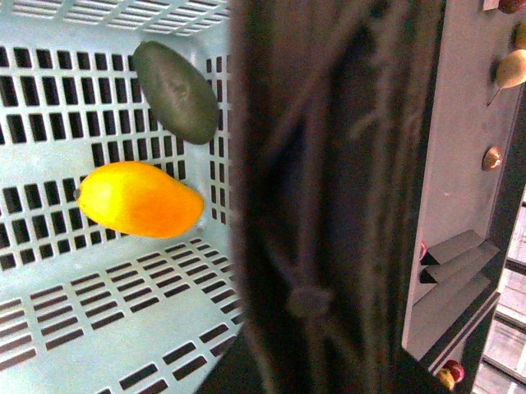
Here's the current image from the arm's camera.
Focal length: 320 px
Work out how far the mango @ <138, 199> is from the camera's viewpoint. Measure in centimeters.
The mango @ <138, 199> sits about 26.5 cm away.

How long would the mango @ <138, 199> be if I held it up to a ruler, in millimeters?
Maybe 106 mm.

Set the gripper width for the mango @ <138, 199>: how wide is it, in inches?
2.5 in

